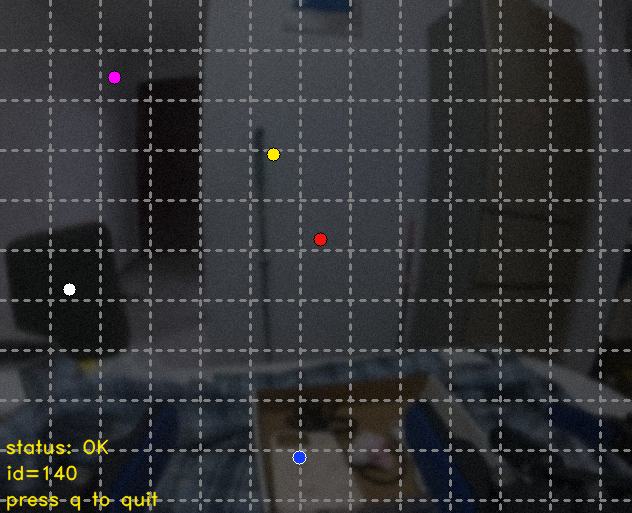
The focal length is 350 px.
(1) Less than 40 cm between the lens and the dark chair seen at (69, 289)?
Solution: No
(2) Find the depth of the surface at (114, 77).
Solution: Around 285.1 cm.
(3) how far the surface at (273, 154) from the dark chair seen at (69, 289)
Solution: My estimate is 90.9 cm.
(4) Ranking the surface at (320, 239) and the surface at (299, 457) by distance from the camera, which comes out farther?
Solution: The surface at (320, 239).
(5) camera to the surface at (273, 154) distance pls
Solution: It's roughly 137.6 cm from the lens.
